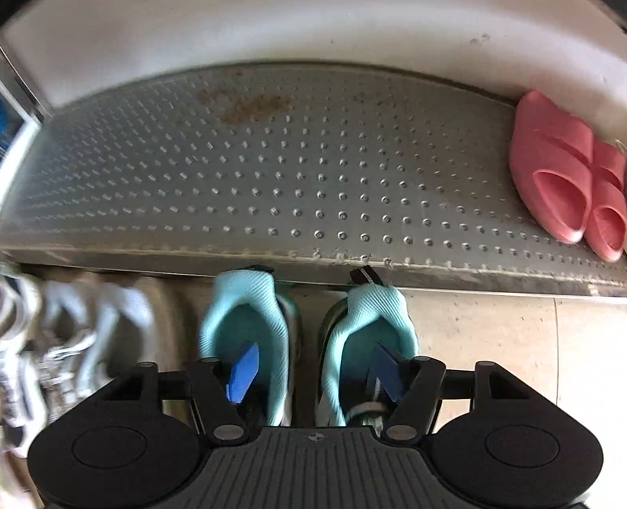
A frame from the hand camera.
The estimated depth of point (440, 150) from the camera is 23.3 cm.
Point (502, 200) is at a depth of 21.9 cm.
The z-distance from the camera to point (81, 200) is 20.5 cm.
